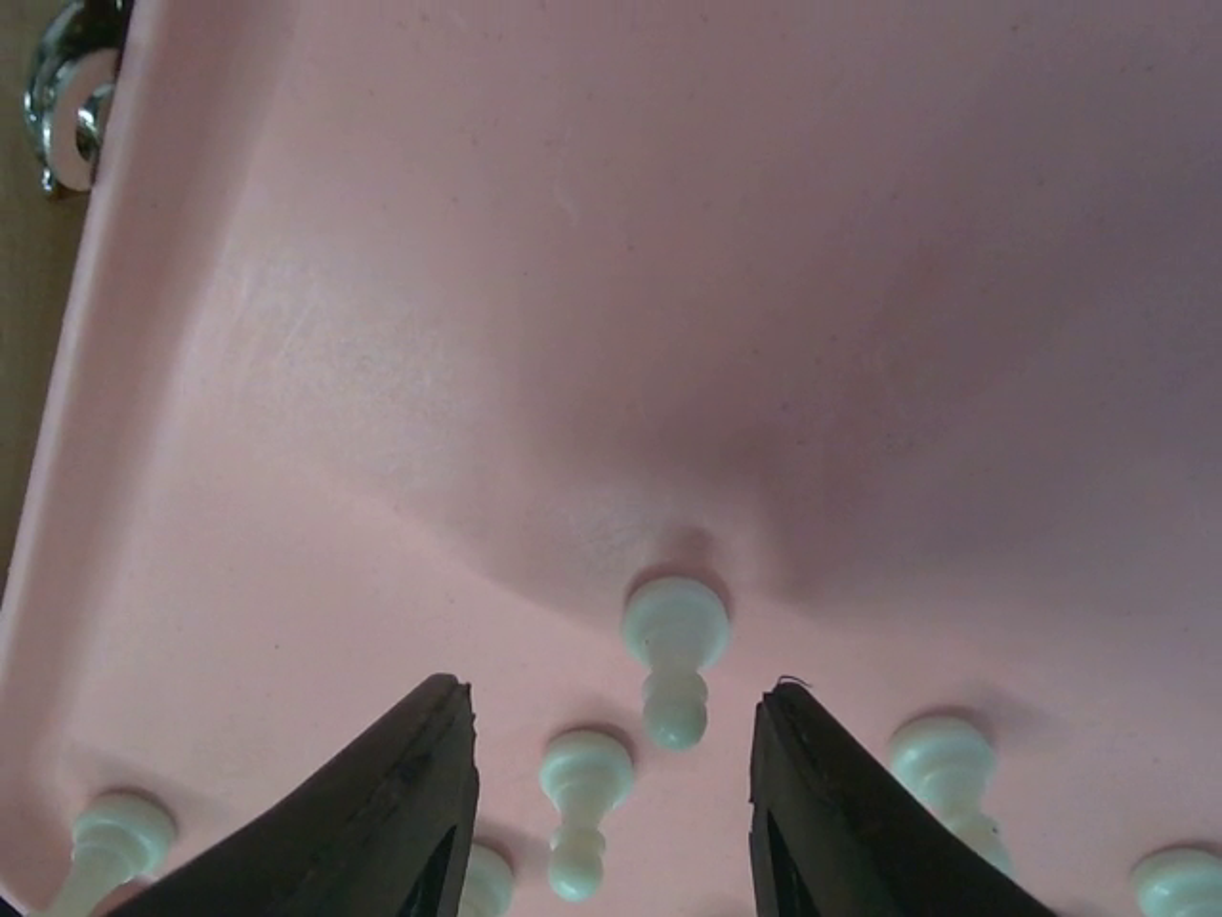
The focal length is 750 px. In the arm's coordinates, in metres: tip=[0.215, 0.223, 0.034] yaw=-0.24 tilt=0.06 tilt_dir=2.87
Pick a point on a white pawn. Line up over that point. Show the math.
White pawn: at (676, 621)
Spot straight below the gripper: (626, 657)
Offset right in the picture ≈ 0.007 m
Offset up in the picture ≈ 0.004 m
Picture right, in the arm's axes = (cos(yaw), sin(yaw)) = (cos(-0.24), sin(-0.24)) = (0.971, -0.238)
Picture up, in the arm's axes = (-sin(yaw), cos(yaw)) = (0.238, 0.971)
Move = offset right × picture right + offset up × picture up = 0.007 × (0.971, -0.238) + 0.004 × (0.238, 0.971) = (0.008, 0.002) m
Goal = tip + move = (0.215, 0.223) + (0.008, 0.002) = (0.223, 0.225) m
Distance to move = √(0.008² + 0.002²) = 0.008 m
Lined up before the move (within 0.02 m)? 0.008 < 0.02, so yes
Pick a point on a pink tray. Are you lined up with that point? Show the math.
Pink tray: at (485, 310)
Spot straight below the gripper: (626, 657)
Offset right in the picture ≈ -0.018 m
Offset up in the picture ≈ 0.047 m
Picture right, in the arm's axes = (cos(yaw), sin(yaw)) = (cos(-0.24), sin(-0.24)) = (0.971, -0.238)
Picture up, in the arm's axes = (-sin(yaw), cos(yaw)) = (0.238, 0.971)
Move = offset right × picture right + offset up × picture up = -0.018 × (0.971, -0.238) + 0.047 × (0.238, 0.971) = (-0.006, 0.050) m
Goal = tip + move = (0.215, 0.223) + (-0.006, 0.050) = (0.209, 0.273) m
Distance to move = √((-0.006)² + 0.050²) = 0.050 m
Lined up (within 0.02 m)? 0.050 ≥ 0.02, so no
